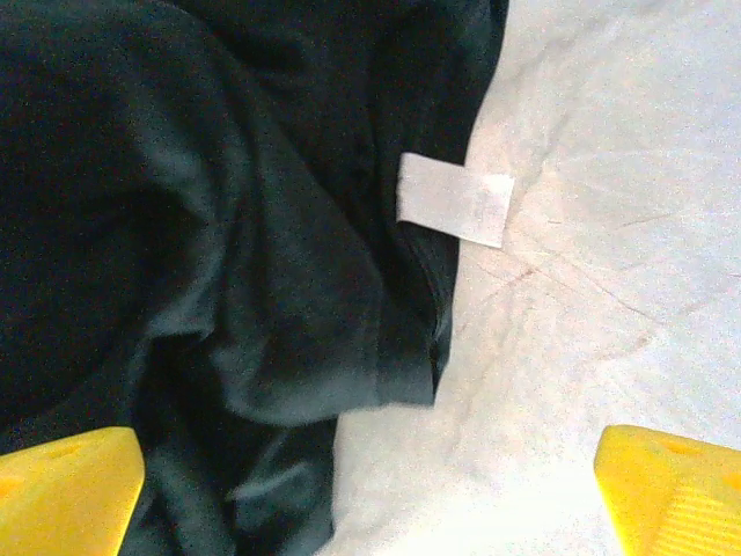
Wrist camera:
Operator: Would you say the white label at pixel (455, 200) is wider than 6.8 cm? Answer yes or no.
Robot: no
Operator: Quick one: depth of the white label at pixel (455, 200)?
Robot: It's roughly 19.2 cm from the lens.
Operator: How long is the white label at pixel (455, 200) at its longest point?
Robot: Around 4.7 cm, longest side.
